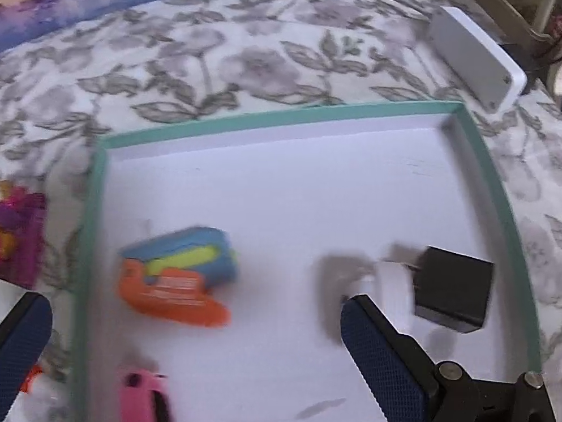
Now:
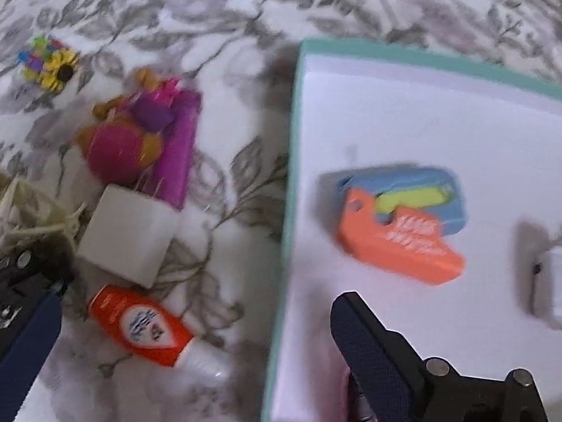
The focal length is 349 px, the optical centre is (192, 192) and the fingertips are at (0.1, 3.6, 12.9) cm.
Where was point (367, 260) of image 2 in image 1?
[146, 312]
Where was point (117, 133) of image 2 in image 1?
out of view
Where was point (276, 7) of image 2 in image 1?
[108, 101]
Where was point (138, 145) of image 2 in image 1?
out of view
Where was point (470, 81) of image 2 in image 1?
[270, 131]
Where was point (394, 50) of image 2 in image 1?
[187, 126]
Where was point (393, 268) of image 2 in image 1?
[167, 317]
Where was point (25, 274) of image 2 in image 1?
out of view
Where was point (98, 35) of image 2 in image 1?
out of view
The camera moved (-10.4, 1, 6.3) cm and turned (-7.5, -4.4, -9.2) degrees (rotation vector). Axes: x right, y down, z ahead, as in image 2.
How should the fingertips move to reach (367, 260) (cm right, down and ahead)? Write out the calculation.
Same point in image 1: (146, 312)
Lens distortion: too large to triangulate
Depth ≈ 14.9 cm
Right of the camera ≈ 8.3 cm
Down from the camera ≈ 3.2 cm
From the fingertips = (right, down, depth) - fingertips = (8.3, 3.2, 14.9) - (0.1, 3.6, 12.9) = (8.2, -0.4, 2.0) cm
Between the fingers? no
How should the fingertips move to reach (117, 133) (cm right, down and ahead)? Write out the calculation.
Same point in image 1: out of view, so can't triangulate
Depth ≈ 18.3 cm
Right of the camera ≈ -4.1 cm
Down from the camera ≈ -3.2 cm
From the fingertips = (right, down, depth) - fingertips = (-4.1, -3.2, 18.3) - (0.1, 3.6, 12.9) = (-4.2, -6.8, 5.4) cm
Between the fingers? no
